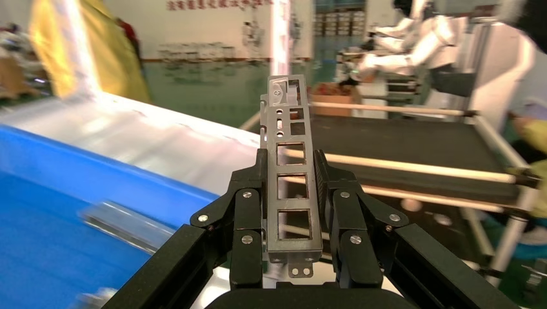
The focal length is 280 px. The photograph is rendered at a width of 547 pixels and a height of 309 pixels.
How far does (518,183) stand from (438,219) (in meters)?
0.427

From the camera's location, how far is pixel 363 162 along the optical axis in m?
0.982

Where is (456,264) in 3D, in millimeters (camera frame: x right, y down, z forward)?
(55, 33, 85)

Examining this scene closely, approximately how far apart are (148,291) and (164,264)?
1.0 cm

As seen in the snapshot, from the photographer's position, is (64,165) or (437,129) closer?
(64,165)

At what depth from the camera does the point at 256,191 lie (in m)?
0.124

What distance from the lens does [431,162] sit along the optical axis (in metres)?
0.995

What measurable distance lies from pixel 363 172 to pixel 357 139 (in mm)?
253

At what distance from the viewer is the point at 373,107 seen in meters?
1.535

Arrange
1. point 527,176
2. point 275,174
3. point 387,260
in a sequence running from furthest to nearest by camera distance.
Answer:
1. point 527,176
2. point 275,174
3. point 387,260

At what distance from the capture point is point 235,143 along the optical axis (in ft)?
1.884

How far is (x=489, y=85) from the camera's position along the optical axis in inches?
65.35

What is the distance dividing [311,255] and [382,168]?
0.900 metres

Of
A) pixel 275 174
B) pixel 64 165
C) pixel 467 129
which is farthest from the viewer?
pixel 467 129

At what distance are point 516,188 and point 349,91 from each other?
1.040 m

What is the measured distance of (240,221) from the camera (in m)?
0.104

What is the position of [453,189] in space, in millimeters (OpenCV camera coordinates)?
(578, 103, 899)

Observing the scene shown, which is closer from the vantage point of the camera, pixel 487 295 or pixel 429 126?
pixel 487 295

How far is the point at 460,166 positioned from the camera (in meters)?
0.954

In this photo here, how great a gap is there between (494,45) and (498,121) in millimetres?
447

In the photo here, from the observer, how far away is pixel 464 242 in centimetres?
109.4

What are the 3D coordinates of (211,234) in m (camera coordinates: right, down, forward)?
(-0.023, 0.029, 0.104)

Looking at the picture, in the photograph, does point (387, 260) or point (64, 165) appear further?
point (64, 165)
